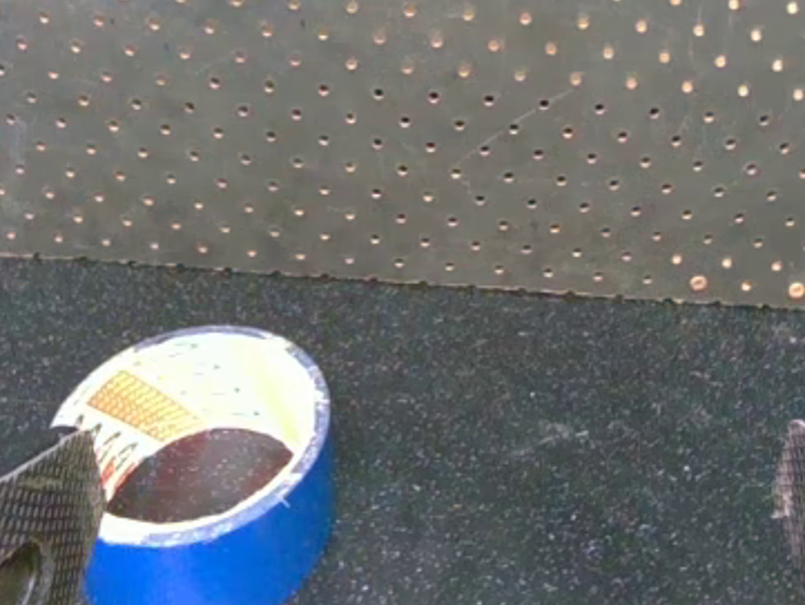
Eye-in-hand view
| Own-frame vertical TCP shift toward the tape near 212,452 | Down. |
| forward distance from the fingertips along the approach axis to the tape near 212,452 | 13.2 cm. |
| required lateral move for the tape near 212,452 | Left. |
